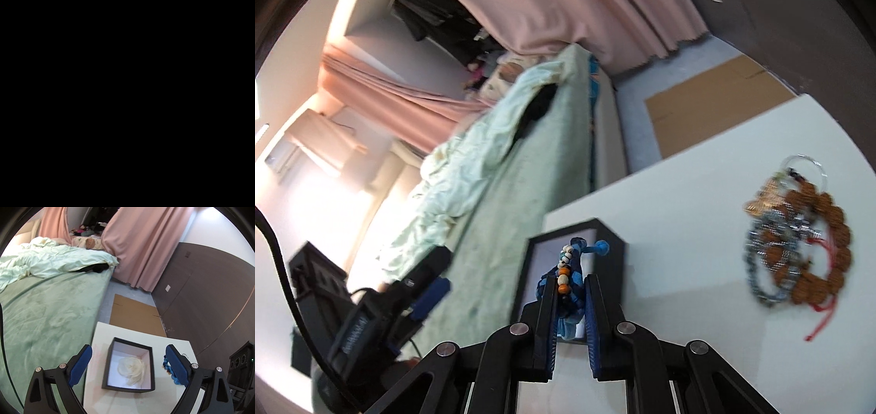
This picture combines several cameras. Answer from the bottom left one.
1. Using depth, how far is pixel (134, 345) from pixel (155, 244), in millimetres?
1552 millimetres
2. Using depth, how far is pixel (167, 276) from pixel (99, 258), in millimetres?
1168 millimetres
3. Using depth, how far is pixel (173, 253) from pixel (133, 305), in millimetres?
1133 millimetres
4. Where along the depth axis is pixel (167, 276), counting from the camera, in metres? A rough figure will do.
1.37 metres
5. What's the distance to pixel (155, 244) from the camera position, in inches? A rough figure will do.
45 inches
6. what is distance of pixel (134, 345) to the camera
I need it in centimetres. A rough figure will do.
24 centimetres
